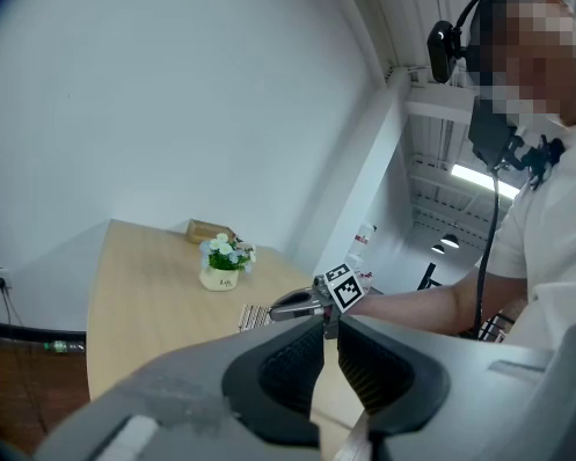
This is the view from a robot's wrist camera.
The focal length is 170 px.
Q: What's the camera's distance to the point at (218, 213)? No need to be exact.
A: Approximately 0.96 m.
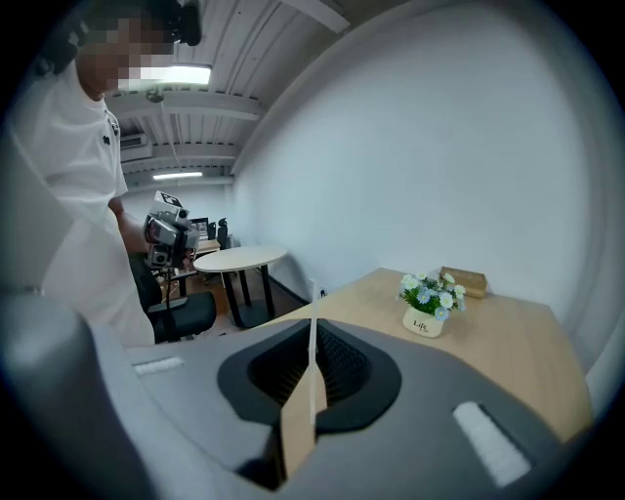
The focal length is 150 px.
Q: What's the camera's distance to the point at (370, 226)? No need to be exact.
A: Approximately 0.94 m.
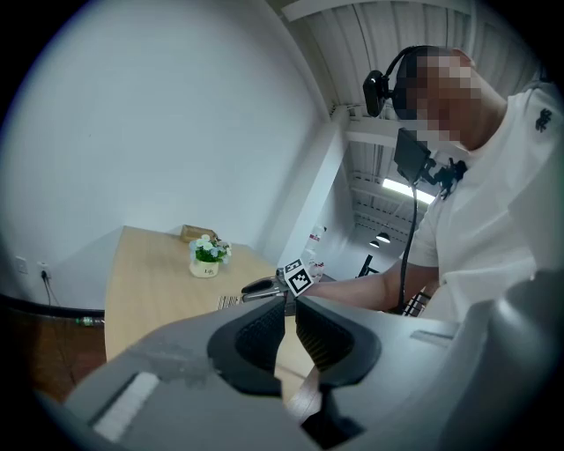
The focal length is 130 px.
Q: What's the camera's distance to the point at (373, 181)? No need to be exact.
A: Approximately 2.45 m.
